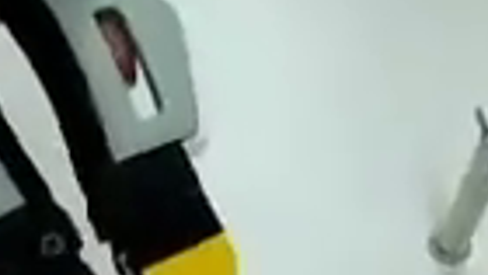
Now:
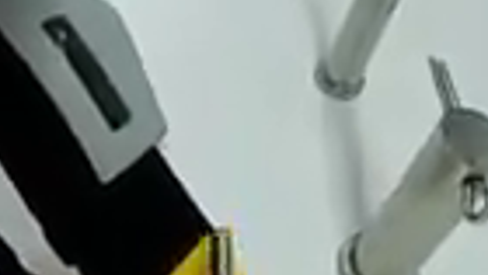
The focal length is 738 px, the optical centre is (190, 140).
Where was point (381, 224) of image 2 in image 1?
out of view
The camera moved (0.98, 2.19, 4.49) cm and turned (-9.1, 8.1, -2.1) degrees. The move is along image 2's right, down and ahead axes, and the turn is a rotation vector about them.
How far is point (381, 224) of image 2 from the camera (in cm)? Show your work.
Same point in image 1: out of view, so can't triangulate
Depth ≈ 19.8 cm
